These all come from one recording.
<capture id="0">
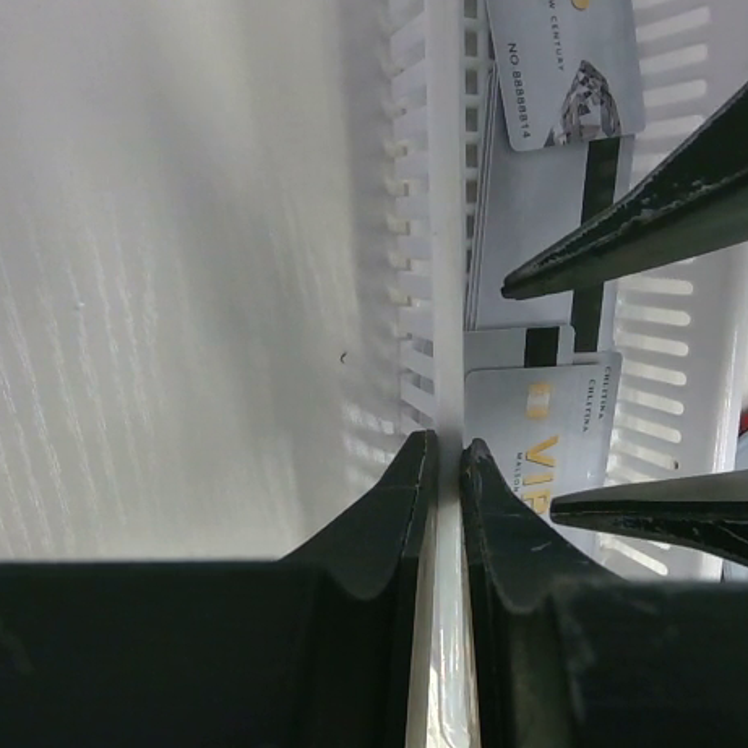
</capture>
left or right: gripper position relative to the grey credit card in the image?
left

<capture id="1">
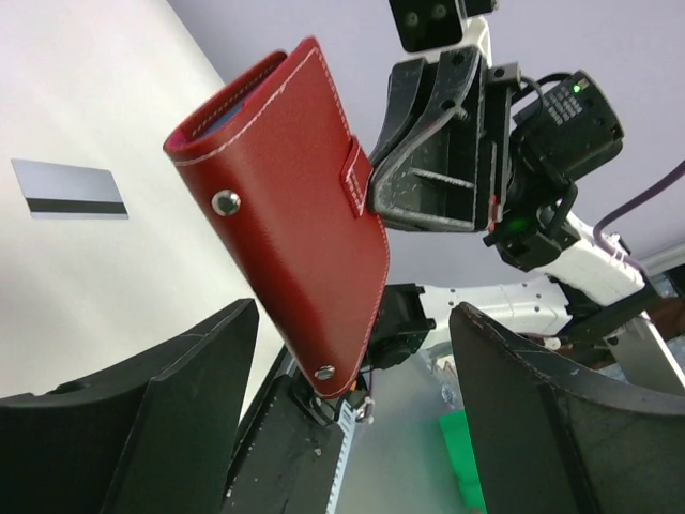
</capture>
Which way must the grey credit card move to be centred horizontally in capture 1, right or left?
right

